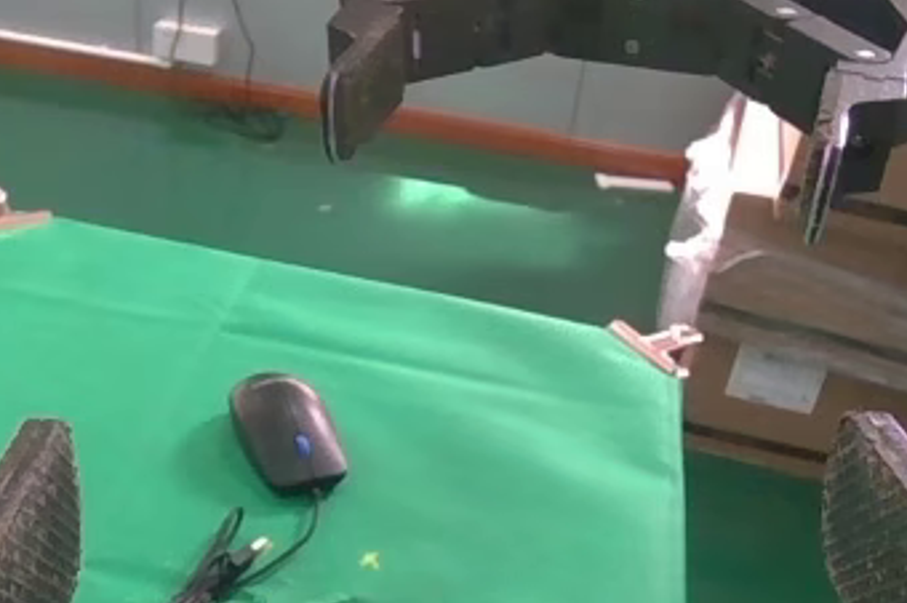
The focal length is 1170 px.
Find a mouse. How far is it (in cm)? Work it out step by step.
Pixel: (286, 430)
Endpoints: (245, 455), (329, 413)
Size in the image = √((329 - 245)² + (455 - 413)²) = 94 px
Physical size ≈ 5.7 cm
Depth = focal length × physical size / size in the image = 1170 × 5.7 / 94 = 70.9 cm
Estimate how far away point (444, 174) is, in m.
2.781
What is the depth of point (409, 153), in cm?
286.2
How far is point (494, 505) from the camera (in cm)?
69.2
